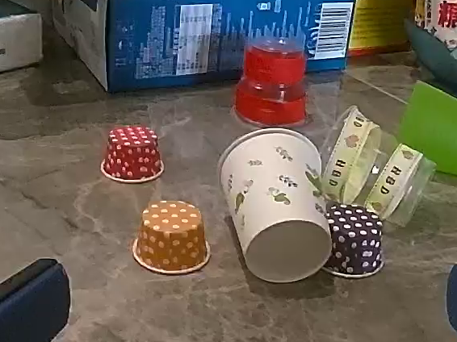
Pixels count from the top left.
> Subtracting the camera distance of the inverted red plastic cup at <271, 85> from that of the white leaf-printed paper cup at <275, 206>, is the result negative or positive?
negative
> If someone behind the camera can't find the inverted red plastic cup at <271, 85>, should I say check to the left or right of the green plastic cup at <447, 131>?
left
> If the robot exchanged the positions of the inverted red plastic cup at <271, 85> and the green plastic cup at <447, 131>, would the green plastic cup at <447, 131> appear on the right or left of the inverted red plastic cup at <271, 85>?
left
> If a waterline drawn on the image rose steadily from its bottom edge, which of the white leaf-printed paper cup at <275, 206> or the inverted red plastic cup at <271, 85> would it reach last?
the inverted red plastic cup
